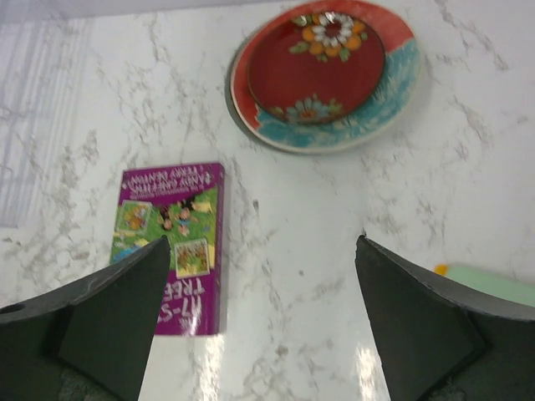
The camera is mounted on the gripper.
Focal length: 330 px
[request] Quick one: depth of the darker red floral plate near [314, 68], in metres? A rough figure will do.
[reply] 0.39 m
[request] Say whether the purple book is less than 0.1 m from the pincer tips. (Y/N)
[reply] N
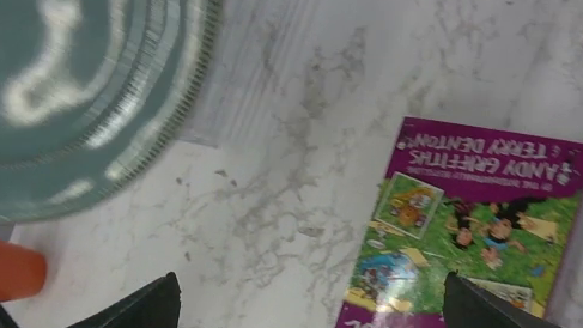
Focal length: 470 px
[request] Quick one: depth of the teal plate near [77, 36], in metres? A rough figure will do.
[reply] 0.22 m
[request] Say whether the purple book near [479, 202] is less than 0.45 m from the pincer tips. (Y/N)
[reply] Y
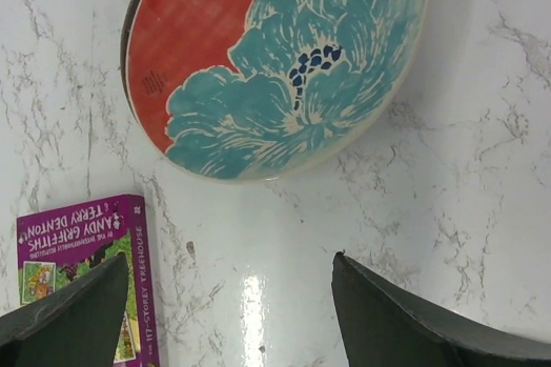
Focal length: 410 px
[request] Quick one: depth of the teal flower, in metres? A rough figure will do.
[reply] 0.26 m
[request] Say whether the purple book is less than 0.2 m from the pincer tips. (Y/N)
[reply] N
